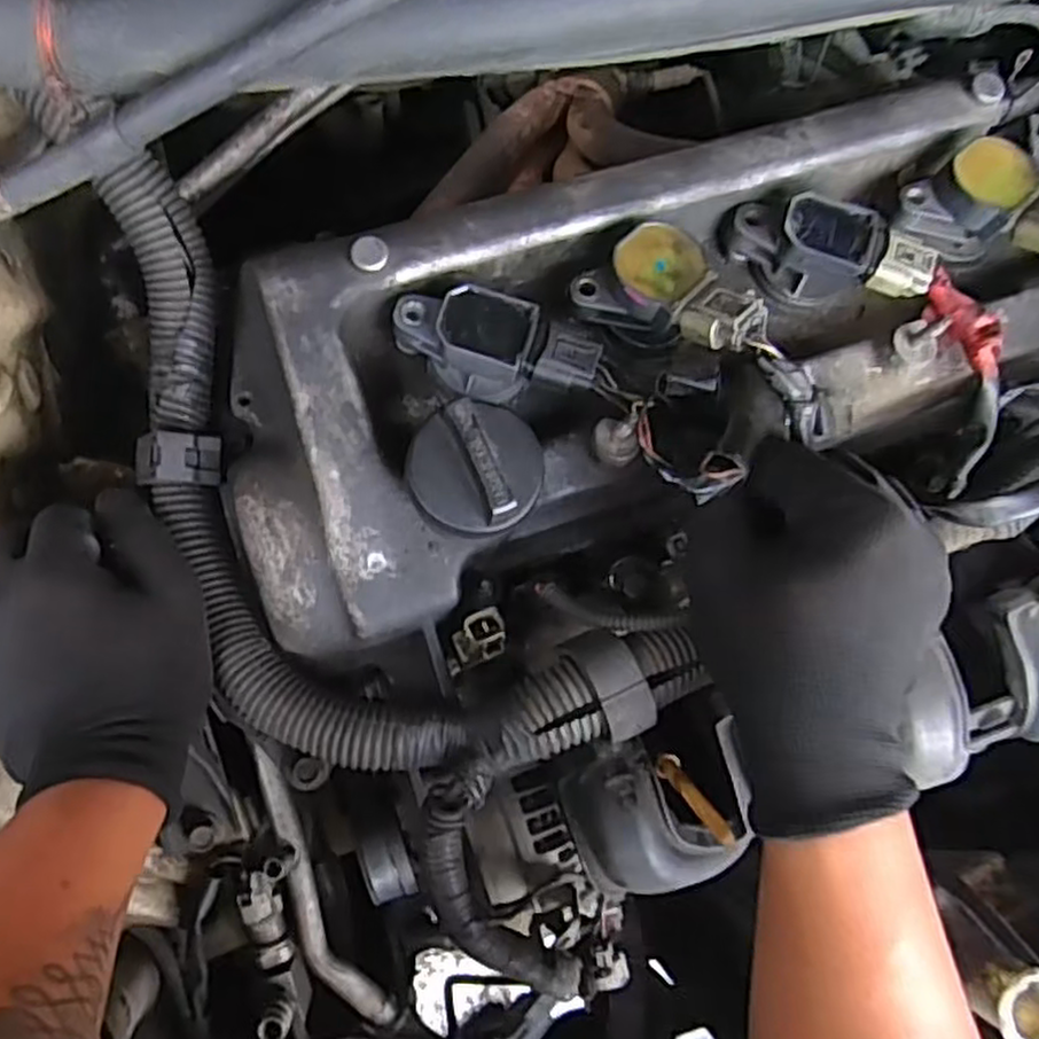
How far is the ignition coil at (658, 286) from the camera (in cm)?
34.2
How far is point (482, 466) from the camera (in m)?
0.301
